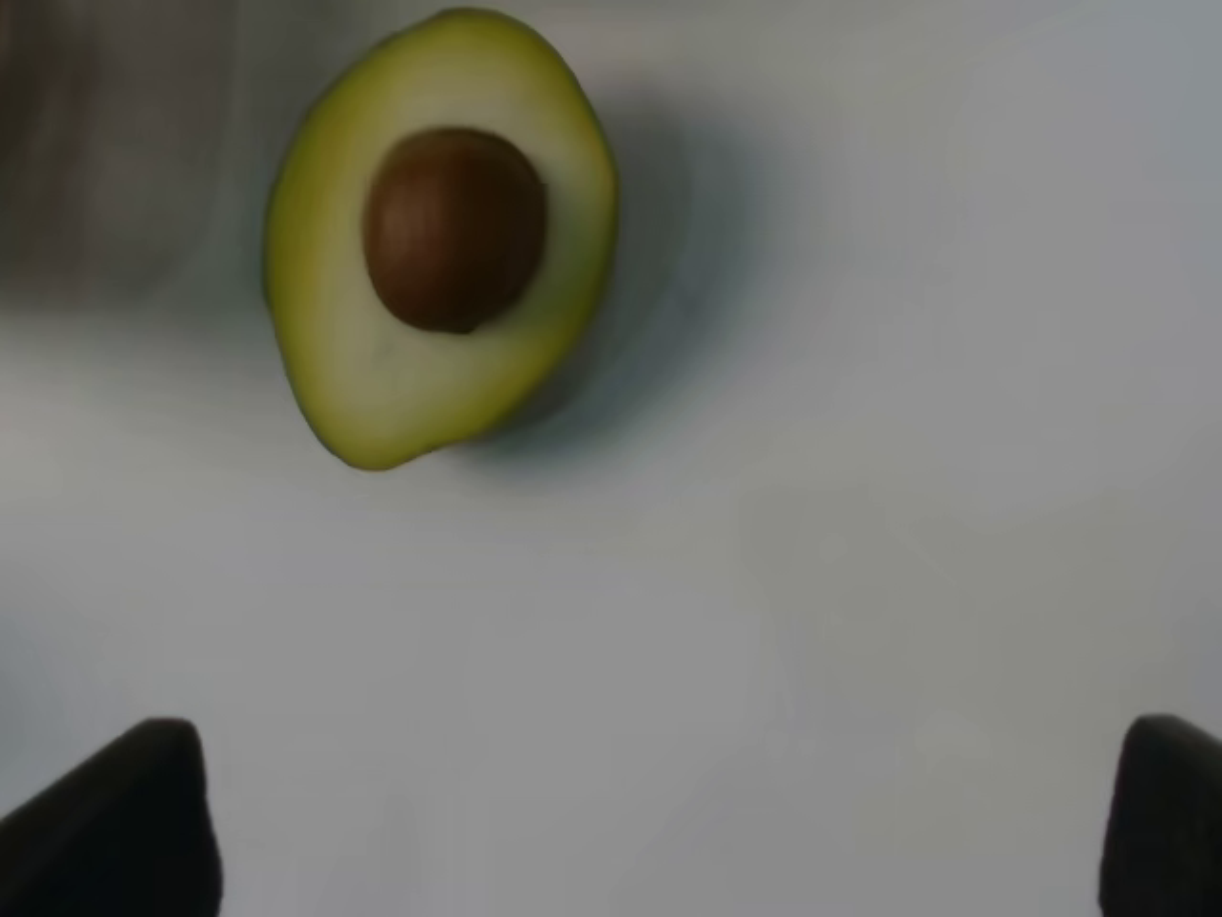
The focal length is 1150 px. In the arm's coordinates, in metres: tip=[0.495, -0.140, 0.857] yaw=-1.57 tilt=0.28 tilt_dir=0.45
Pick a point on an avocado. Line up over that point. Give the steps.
Avocado: at (440, 239)
Spot straight below the gripper: (703, 520)
Error right in the picture: about -0.045 m
Error up in the picture: about 0.059 m
Picture right, in the arm's axes = (cos(yaw), sin(yaw)) = (cos(-1.57), sin(-1.57)) = (0.001, -1.000)
Picture up, in the arm's axes = (-sin(yaw), cos(yaw)) = (1.000, 0.001)
Move = error right * picture right + error up * picture up = -0.045 * (0.001, -1.000) + 0.059 * (1.000, 0.001) = (0.059, 0.045) m
Target = tip + move = (0.495, -0.140) + (0.059, 0.045) = (0.554, -0.095) m
Distance to move = sqrt(0.059^2 + 0.045^2) = 0.074 m
Lined up already (within 0.02 m)? 0.074 >= 0.02, so no
